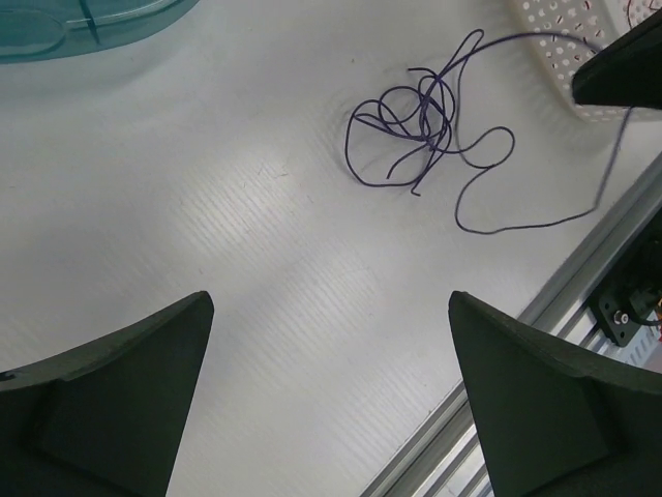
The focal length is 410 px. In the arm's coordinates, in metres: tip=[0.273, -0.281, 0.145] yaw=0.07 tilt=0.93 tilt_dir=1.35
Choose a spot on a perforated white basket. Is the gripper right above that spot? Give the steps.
Perforated white basket: pixel (598, 21)
Where the gripper would land: (258, 277)
Gap right in the image ≈ 0.224 m
Gap up in the image ≈ 0.181 m
Image right, in the arm's axes = (cos(yaw), sin(yaw)) = (cos(0.07), sin(0.07)) = (0.998, 0.070)
Image up, in the arm's axes = (-sin(yaw), cos(yaw)) = (-0.070, 0.998)
Move = gap right · image right + gap up · image up = 0.224 · (0.998, 0.070) + 0.181 · (-0.070, 0.998) = (0.211, 0.196) m
Goal = tip + move = (0.273, -0.281) + (0.211, 0.196) = (0.484, -0.085) m
Length of the move = √(0.211² + 0.196²) = 0.288 m
Lined up (within 0.02 m)? 0.288 ≥ 0.02, so no
